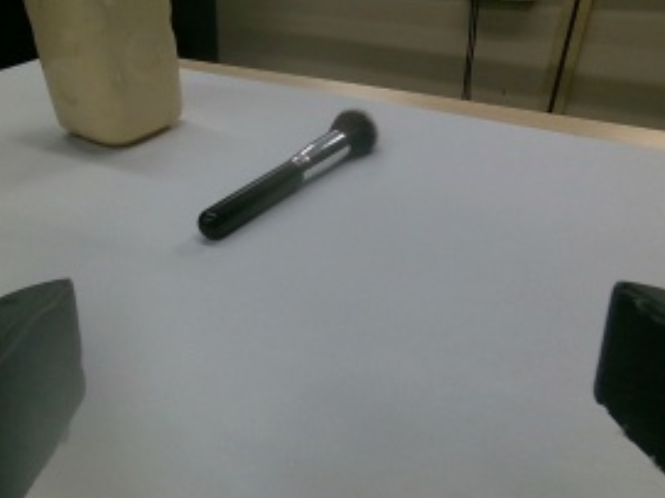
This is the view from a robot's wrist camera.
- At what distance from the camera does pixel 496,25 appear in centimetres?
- About 140.5 cm
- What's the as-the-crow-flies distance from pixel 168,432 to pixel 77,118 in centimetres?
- About 29.2 cm
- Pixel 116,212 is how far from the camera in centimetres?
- About 31.4 cm
